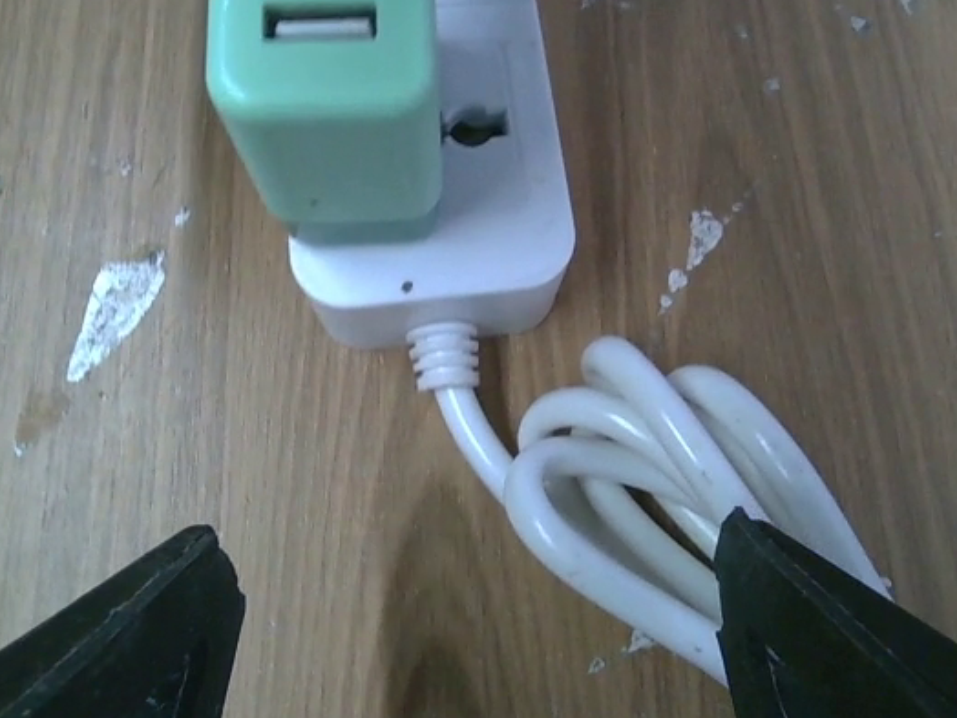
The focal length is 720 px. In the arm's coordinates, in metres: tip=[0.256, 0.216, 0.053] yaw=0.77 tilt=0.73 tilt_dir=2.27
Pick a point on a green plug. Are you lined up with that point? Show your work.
Green plug: at (322, 59)
Spot straight below the gripper: (464, 549)
Gap right in the picture ≈ -0.019 m
Gap up in the picture ≈ 0.054 m
Picture right, in the arm's axes = (cos(yaw), sin(yaw)) = (cos(0.77), sin(0.77)) = (0.718, 0.696)
Picture up, in the arm's axes = (-sin(yaw), cos(yaw)) = (-0.696, 0.718)
Move = gap right × picture right + gap up × picture up = -0.019 × (0.718, 0.696) + 0.054 × (-0.696, 0.718) = (-0.051, 0.026) m
New position = tip + move = (0.256, 0.216) + (-0.051, 0.026) = (0.205, 0.242) m
Length of the move = √((-0.051)² + 0.026²) = 0.057 m
Lined up (within 0.02 m)? 0.057 ≥ 0.02, so no
